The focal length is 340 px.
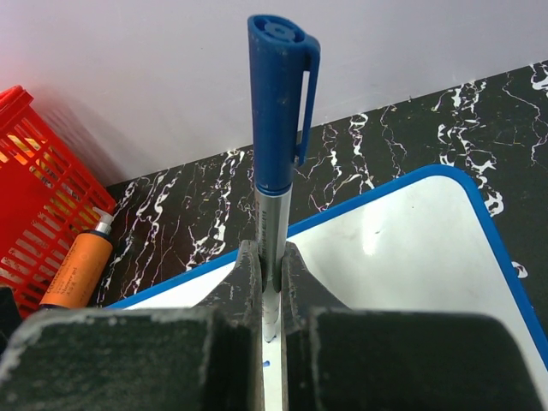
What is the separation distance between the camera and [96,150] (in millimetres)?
627

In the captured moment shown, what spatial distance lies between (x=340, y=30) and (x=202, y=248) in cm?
33.4

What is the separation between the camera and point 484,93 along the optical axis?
420mm

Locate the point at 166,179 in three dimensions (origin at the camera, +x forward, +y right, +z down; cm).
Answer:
(62.2, -20.6, -5.5)

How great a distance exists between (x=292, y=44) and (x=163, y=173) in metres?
0.622

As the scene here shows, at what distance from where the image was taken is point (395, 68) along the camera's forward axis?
44.1 cm

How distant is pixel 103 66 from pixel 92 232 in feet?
0.820

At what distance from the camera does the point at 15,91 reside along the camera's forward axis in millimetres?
466

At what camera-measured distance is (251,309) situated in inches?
3.32

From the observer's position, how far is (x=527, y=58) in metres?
0.412

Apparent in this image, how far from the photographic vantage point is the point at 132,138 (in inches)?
23.33

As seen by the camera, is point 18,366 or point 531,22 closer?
point 18,366

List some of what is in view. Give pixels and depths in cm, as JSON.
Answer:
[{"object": "blue-capped marker", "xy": [276, 128], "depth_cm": 7.3}]

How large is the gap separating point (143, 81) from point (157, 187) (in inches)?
7.66

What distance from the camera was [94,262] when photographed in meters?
0.501

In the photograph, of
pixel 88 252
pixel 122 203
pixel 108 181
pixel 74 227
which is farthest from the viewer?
pixel 108 181

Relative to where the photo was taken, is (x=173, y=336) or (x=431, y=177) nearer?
(x=173, y=336)

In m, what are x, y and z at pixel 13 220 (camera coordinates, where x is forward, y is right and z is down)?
(0.463, -0.369, 0.016)
